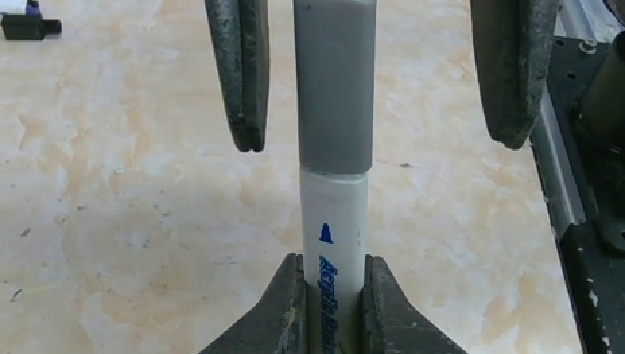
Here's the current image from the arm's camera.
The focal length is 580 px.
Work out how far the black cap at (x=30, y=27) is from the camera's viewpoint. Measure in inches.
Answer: 14.9in.
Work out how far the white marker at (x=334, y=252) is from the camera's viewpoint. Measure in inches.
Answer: 4.4in.
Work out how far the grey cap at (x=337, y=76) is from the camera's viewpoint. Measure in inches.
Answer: 3.5in.
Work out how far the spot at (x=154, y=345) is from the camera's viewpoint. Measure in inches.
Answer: 10.2in.
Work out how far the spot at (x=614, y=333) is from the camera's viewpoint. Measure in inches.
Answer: 11.3in.
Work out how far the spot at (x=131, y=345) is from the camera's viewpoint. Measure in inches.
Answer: 10.2in.
